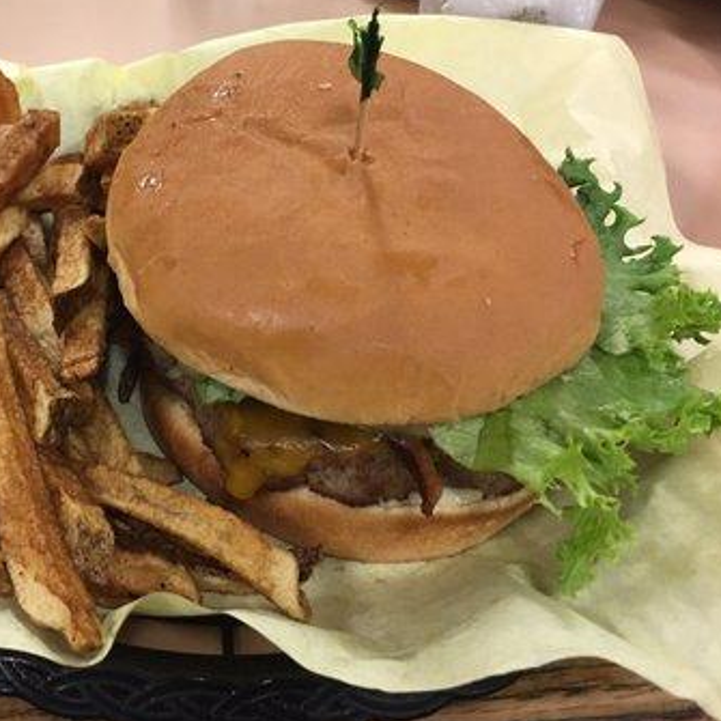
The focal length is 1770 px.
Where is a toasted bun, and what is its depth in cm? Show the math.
Position in the image: (349, 239)
Opposite edges: (112, 179), (599, 313)
Size in the image = sqrt((599 - 112)**2 + (313 - 179)**2) = 505 px
True size ~ 12.3 cm
Depth = focal length * true size / size in the image = 1770 * 12.3 / 505 = 43.1 cm
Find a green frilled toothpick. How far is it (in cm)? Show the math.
Position in the image: (364, 72)
Opposite edges: (358, 158), (375, 7)
Size in the image = sqrt((375 - 358)**2 + (158 - 7)**2) = 152 px
True size ~ 3.4 cm
Depth = focal length * true size / size in the image = 1770 * 3.4 / 152 = 39.6 cm
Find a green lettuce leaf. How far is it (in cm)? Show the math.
Position in the image: (605, 392)
Opposite edges: (562, 586), (661, 237)
Size in the image = sqrt((661 - 562)**2 + (586 - 237)**2) = 363 px
True size ~ 8.7 cm
Depth = focal length * true size / size in the image = 1770 * 8.7 / 363 = 42.4 cm
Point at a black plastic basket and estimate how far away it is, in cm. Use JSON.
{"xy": [188, 689], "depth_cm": 39.3}
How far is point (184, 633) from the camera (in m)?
0.418
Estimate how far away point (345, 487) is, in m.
0.436
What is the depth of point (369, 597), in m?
0.444
